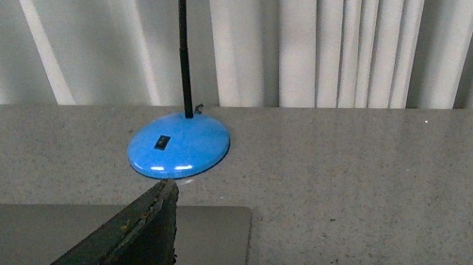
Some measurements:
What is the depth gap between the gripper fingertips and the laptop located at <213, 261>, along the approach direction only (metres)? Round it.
Approximately 0.16 metres
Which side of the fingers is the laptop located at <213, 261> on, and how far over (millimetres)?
86 millimetres left
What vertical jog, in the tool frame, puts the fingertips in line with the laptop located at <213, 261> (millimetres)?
243 millimetres down
